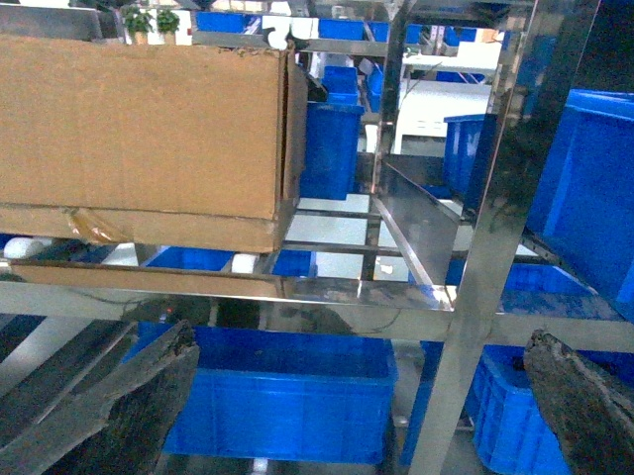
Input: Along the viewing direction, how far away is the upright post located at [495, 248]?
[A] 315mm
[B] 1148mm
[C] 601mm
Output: A
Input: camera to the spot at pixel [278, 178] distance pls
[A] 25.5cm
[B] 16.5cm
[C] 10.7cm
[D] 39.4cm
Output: D
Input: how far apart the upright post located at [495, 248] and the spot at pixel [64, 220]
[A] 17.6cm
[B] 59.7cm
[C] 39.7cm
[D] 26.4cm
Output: C
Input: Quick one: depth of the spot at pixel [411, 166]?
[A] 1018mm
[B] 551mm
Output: A
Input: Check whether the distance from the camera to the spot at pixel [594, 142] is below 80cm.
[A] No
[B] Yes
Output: B
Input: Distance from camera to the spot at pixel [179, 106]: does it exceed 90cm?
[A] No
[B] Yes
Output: A
